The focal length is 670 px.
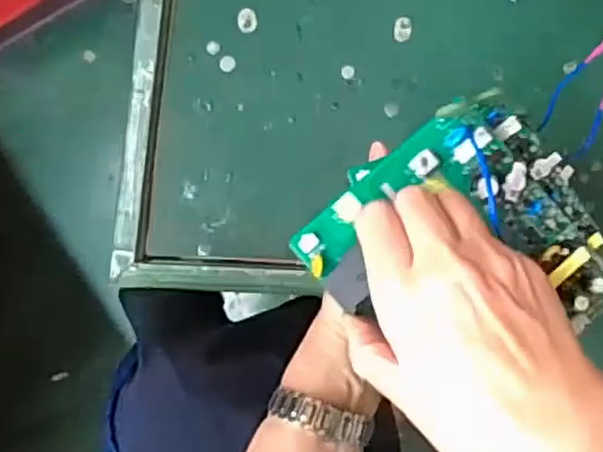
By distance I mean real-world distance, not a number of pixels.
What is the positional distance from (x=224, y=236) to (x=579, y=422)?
0.387 m

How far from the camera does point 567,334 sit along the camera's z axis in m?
0.256

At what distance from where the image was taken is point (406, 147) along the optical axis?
335mm

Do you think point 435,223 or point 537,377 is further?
point 435,223

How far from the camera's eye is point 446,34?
1.811ft

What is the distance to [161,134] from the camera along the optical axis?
578 millimetres

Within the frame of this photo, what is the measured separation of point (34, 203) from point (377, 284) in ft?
2.670

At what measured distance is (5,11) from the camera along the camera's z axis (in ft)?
2.826

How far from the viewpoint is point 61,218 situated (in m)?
0.991

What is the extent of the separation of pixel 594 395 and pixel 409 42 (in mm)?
383

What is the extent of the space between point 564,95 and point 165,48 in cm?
33.5

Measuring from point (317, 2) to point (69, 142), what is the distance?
53.9 cm

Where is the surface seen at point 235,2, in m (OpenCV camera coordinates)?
(-0.053, -0.191, 0.571)

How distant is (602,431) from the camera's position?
0.784ft

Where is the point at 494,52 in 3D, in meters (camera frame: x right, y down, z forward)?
(0.167, -0.149, 0.547)

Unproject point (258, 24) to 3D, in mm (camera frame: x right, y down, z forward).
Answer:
(-35, -173, 572)

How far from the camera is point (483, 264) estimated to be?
0.258 m

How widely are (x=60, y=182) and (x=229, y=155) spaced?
48.9 cm

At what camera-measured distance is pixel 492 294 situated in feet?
0.822
